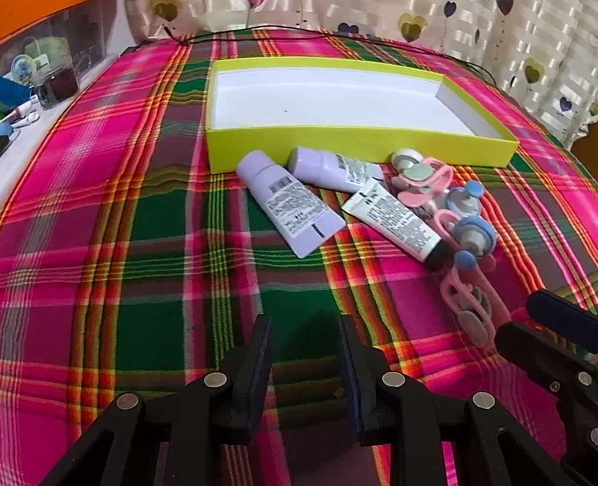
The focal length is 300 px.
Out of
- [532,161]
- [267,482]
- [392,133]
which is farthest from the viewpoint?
[532,161]

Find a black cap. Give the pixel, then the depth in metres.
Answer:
(439,255), 0.155 metres

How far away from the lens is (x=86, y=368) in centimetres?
11.3

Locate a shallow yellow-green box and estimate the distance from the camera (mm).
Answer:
(358, 149), 204 mm

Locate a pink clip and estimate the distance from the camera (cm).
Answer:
(474, 305), 13.4 cm

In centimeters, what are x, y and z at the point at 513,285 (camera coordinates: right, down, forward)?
(14.4, 2.9, 16.0)

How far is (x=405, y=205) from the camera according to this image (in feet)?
0.59

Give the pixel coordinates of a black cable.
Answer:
[316, 33]

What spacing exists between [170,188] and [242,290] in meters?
0.10

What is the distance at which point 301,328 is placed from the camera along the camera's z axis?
0.14 meters

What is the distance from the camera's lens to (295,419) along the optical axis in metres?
0.11

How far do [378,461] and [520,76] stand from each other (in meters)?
0.94

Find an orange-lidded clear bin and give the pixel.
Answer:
(41, 12)

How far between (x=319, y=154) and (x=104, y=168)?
17.6 centimetres

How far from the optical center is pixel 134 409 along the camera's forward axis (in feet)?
0.20

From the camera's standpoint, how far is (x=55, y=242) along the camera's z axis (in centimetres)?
15.7

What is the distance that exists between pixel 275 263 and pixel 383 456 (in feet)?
0.37

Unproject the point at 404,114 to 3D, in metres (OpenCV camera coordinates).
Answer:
(0.112, -0.138, 0.282)

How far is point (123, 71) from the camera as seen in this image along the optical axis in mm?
346

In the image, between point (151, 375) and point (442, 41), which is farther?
point (442, 41)

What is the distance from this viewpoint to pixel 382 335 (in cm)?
13.8

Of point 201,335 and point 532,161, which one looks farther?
point 532,161
